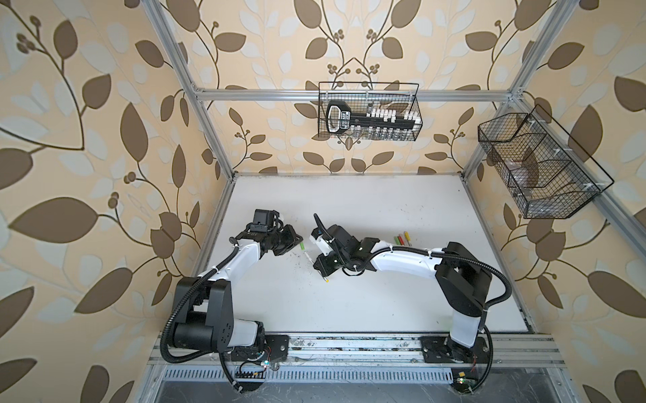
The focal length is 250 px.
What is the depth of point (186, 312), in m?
0.44
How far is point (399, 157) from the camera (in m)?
1.20
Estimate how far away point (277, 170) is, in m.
1.28
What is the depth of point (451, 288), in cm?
47.1
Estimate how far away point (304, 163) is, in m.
1.23
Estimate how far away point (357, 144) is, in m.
1.14
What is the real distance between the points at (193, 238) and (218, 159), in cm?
40.4
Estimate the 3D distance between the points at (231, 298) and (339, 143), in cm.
83.7
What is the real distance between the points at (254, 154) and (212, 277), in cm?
82.6
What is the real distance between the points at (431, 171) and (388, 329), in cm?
80.3
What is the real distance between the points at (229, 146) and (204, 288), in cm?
84.6
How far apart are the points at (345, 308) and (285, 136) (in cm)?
75.5
